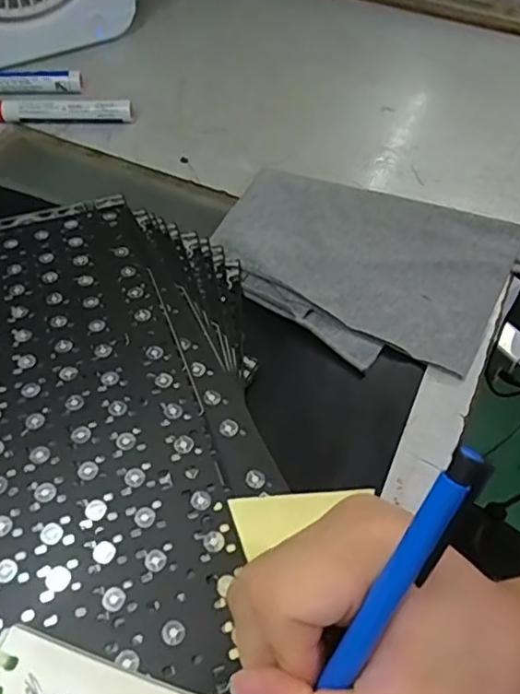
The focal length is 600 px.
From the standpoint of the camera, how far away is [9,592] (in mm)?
237

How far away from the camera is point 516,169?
0.443 metres

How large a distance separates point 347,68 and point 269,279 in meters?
0.268

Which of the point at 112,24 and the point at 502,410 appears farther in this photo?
the point at 502,410

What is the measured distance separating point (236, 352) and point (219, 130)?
22.4cm

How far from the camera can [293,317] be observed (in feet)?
1.108

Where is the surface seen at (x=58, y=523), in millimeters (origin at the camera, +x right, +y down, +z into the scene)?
(-85, 74, 254)

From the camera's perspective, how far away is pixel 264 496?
0.271 metres

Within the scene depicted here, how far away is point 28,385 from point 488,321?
0.254 metres

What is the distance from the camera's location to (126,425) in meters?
0.285

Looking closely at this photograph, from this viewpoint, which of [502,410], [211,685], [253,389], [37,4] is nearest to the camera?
[211,685]

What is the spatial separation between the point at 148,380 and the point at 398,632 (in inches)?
6.81

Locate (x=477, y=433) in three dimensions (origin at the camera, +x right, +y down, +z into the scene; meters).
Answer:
(0.432, 0.171, 1.195)

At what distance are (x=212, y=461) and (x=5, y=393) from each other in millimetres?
108

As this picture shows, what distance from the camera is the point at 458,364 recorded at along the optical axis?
321mm

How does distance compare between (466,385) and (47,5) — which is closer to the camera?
(466,385)

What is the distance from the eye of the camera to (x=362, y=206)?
0.399 metres

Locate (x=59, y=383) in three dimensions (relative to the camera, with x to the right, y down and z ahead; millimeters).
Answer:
(-100, 18, 299)

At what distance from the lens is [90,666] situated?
21.5 cm

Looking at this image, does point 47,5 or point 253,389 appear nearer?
point 253,389

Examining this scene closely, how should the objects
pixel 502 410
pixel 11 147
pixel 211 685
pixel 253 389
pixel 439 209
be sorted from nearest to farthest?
pixel 211 685 → pixel 253 389 → pixel 439 209 → pixel 11 147 → pixel 502 410

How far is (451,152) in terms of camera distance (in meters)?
0.449

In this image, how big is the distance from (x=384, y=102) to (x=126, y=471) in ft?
1.233
